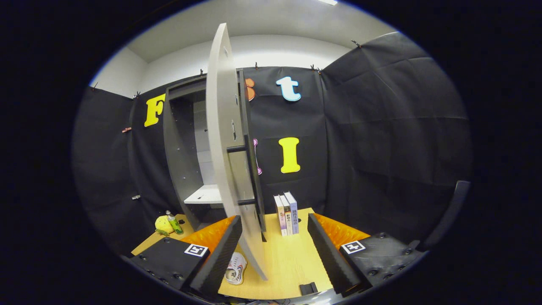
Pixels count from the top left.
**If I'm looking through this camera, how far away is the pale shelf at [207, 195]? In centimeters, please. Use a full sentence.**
The range from the camera to the pale shelf at [207, 195] is 57.8 centimeters.

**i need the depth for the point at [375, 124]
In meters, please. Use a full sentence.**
The point at [375, 124] has a depth from the camera of 0.625 meters.

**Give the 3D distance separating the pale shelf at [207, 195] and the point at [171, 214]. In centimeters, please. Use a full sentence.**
The real-world distance between the pale shelf at [207, 195] and the point at [171, 214] is approximately 34.5 centimeters.

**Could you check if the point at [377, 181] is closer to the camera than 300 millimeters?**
no

